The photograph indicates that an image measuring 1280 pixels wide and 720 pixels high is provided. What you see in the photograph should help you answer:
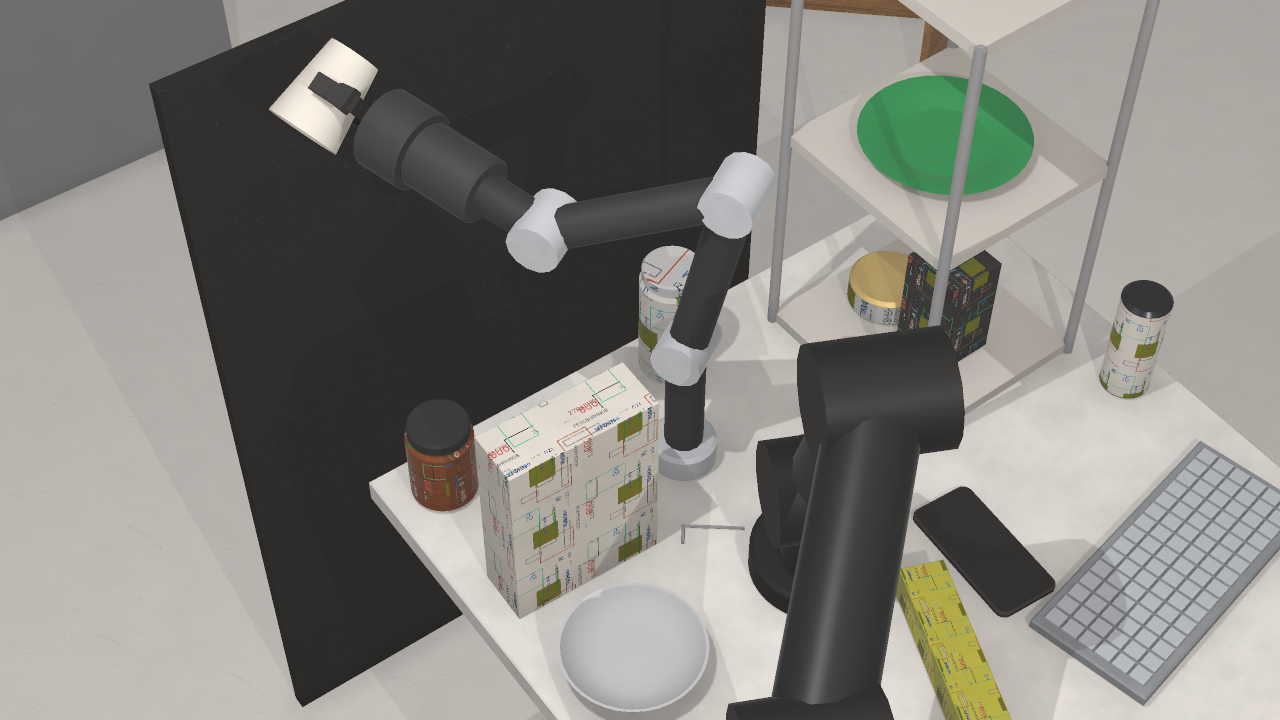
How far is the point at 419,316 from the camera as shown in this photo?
8.112ft

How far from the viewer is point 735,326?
2.176 meters

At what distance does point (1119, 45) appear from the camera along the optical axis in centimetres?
384.7

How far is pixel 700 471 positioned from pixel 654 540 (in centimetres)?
9.5

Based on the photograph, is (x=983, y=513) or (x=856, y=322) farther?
(x=856, y=322)

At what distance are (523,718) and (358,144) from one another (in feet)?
4.116

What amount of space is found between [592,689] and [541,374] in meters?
0.901

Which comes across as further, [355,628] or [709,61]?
[355,628]

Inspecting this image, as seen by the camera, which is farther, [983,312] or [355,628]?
[355,628]

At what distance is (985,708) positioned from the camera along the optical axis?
1815mm

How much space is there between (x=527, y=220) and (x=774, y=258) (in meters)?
0.410

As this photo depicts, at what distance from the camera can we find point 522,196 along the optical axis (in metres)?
1.798

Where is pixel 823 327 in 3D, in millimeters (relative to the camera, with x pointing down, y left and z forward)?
(-35, -198, 2158)

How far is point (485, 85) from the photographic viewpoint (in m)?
2.280

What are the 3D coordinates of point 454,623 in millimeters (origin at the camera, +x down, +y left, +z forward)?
(392, 276, 2971)

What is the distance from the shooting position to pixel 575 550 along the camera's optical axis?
1.902 meters

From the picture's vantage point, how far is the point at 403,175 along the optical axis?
183.1 cm
